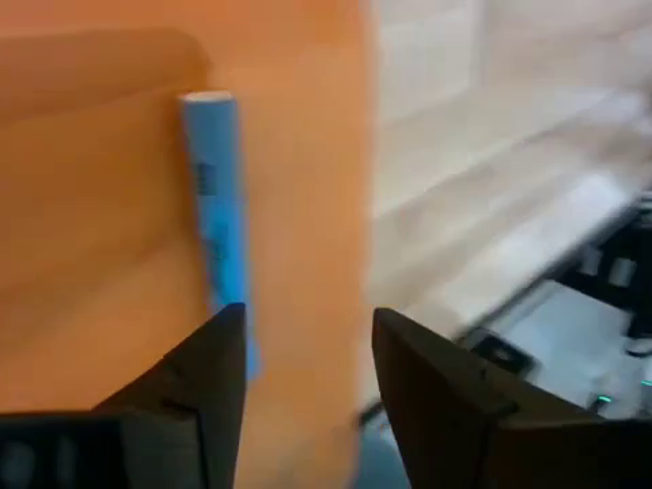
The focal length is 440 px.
Prompt: Move the jaws to point at the orange bin located at <41, 204>: how far each way, in cm?
Response: left by 8.2 and up by 2.2

Prompt: Tell me how far into the scene the orange bin located at <41, 204> sits, measured from the camera. In cm, please.
Response: 13.3

